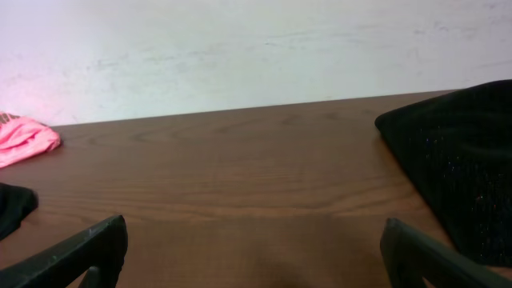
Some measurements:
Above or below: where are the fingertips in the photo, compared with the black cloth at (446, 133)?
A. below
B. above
A. below
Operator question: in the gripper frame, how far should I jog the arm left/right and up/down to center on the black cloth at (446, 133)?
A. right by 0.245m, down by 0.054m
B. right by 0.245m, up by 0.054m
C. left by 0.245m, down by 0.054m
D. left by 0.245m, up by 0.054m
A. right by 0.245m, down by 0.054m
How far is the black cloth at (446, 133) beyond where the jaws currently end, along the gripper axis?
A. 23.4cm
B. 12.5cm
A. 23.4cm
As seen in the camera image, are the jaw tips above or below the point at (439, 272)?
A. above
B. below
A. above
